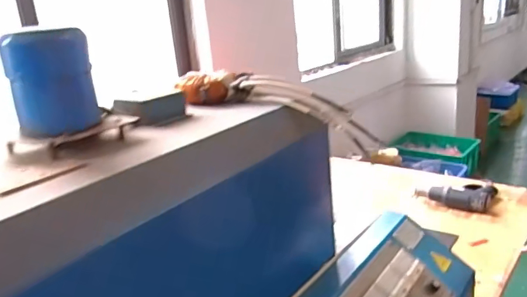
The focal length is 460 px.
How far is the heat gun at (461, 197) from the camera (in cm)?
168.8
